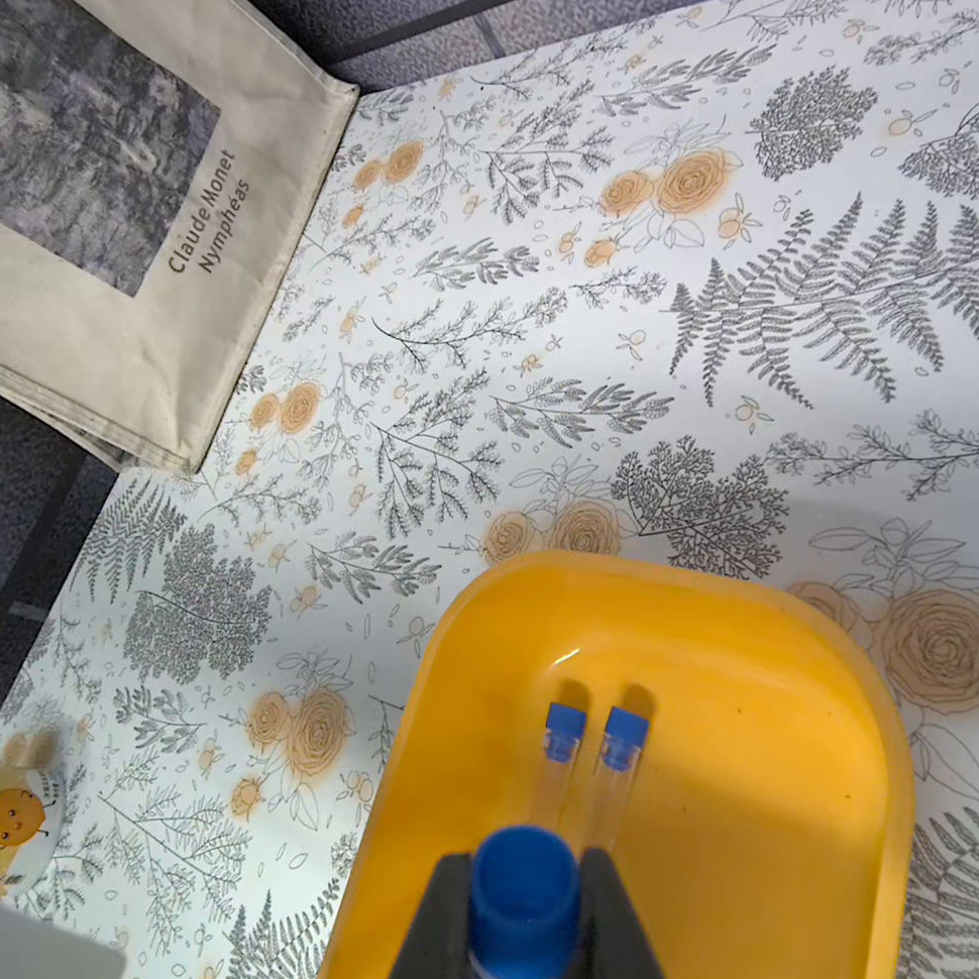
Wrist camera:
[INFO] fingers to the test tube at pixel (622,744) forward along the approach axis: 12.8 cm.
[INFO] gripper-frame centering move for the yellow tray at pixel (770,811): 8.7 cm to the right, 10.5 cm down.
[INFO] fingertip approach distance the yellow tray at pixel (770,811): 10.3 cm.
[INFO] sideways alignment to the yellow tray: 8.7 cm to the right.
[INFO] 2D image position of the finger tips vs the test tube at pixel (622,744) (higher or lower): Lower.
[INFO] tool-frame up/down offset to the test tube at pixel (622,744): 10.2 cm down.
